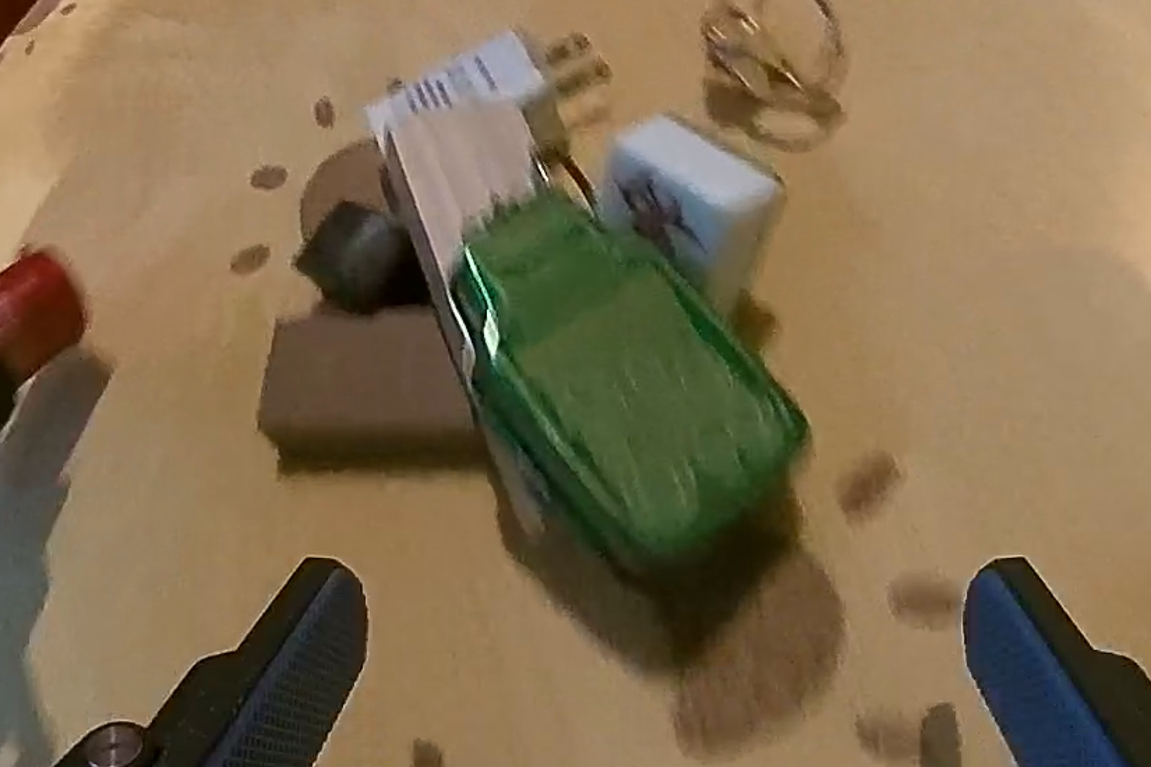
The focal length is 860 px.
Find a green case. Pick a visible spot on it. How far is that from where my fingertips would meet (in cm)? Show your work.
Where the fingertips would meet: pixel (677, 572), depth ≈ 12.9 cm
Green case: pixel (653, 423), depth ≈ 13.6 cm
Forward = object depth - fingertip depth = 13.6 - 12.9 = 0.7 cm
Right of the fingertips ≈ -0.4 cm
Down from the fingertips ≈ -2.3 cm
Distance = sqrt(forward^2 + right^2 + down^2) = sqrt(0.7^2 + (-0.4)^2 + (-2.3)^2) = 2.4 cm
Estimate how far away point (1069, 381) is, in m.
0.164
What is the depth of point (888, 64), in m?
0.209
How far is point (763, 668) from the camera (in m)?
0.148
